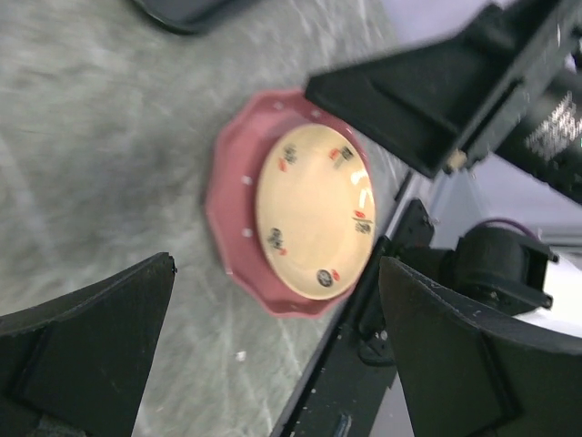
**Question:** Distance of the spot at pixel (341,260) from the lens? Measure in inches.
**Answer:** 13.5 in.

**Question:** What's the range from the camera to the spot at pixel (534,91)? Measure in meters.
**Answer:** 0.158 m.

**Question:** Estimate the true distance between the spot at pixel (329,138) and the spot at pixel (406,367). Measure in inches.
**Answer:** 9.7 in.

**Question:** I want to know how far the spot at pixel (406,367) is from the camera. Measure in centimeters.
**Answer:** 11.3 cm.

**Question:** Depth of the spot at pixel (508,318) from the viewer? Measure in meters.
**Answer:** 0.084 m.

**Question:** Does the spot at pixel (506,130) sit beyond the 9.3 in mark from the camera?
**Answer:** No.

